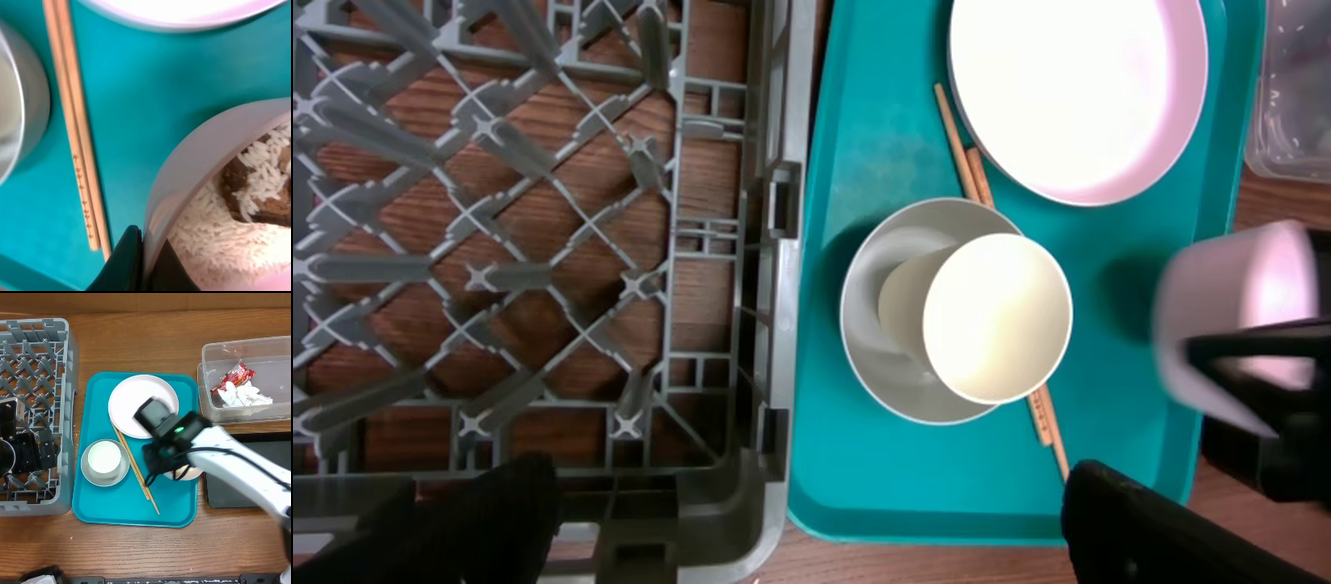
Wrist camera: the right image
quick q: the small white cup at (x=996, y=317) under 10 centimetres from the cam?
No.

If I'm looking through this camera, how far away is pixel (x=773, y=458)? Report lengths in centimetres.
20.9 centimetres, roughly.

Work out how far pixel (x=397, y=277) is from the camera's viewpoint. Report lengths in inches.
About 8.8 inches.

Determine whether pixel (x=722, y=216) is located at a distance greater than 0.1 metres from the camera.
Yes.

